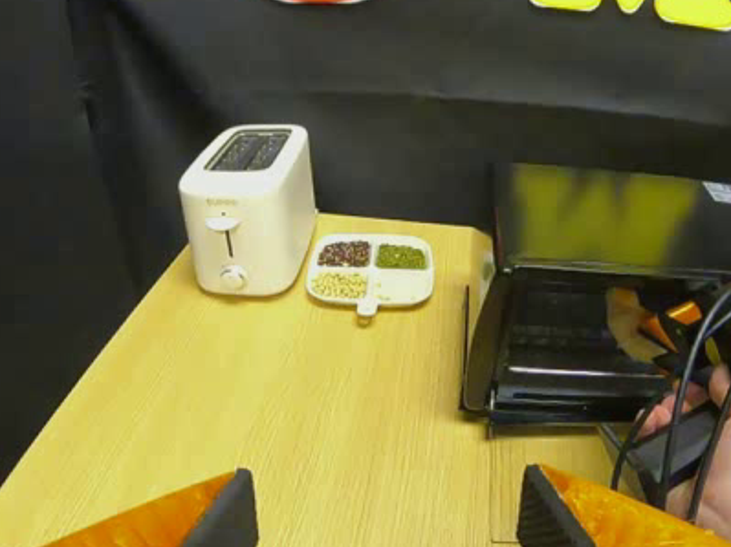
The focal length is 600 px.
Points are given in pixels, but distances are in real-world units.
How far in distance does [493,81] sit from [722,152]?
15.21 inches

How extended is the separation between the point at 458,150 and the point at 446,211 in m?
0.111

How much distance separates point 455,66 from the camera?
76.7 centimetres

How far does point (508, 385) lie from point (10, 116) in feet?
2.393

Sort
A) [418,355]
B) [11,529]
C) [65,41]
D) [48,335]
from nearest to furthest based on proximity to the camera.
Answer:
[11,529] → [418,355] → [65,41] → [48,335]

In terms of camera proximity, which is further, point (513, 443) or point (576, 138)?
point (576, 138)

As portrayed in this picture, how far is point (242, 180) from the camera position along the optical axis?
1.942 ft

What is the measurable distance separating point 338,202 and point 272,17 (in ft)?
1.094

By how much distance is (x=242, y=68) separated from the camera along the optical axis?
2.583ft

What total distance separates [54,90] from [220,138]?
0.293 metres

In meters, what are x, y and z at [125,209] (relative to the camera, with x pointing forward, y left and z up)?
(0.917, 0.403, 0.116)

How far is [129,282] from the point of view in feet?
3.225

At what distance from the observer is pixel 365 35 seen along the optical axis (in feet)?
2.478

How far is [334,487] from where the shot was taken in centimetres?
45.0

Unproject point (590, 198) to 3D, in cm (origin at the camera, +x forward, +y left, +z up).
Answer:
(50.4, -20.6, 7.7)

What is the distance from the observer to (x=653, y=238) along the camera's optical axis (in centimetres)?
44.1

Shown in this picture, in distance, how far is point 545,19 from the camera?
71.3 centimetres

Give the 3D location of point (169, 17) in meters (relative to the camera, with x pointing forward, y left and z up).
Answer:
(0.735, 0.290, 0.412)

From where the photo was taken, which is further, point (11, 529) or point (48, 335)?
point (48, 335)

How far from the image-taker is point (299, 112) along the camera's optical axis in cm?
82.1

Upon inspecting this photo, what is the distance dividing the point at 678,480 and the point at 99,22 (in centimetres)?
91.6

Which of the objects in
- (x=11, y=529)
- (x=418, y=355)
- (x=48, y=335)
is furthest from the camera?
(x=48, y=335)
